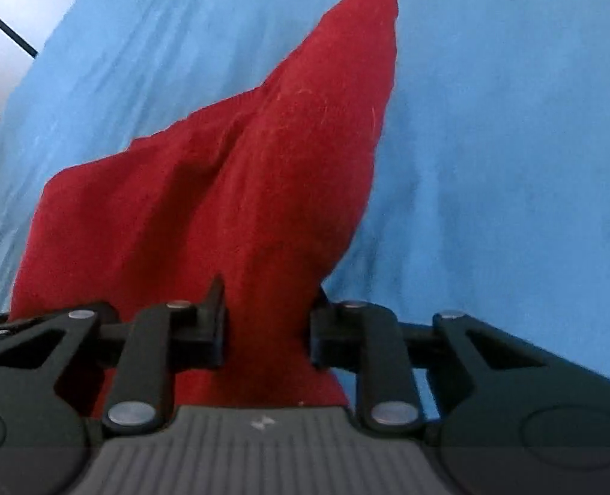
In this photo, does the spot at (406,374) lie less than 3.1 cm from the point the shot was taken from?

No

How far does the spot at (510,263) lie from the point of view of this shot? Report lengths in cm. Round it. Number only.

22

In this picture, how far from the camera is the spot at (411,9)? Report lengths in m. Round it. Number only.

0.32

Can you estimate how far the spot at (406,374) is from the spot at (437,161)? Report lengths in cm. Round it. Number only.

21

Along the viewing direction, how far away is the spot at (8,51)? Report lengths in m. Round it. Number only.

0.75

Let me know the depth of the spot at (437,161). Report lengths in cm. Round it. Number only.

26

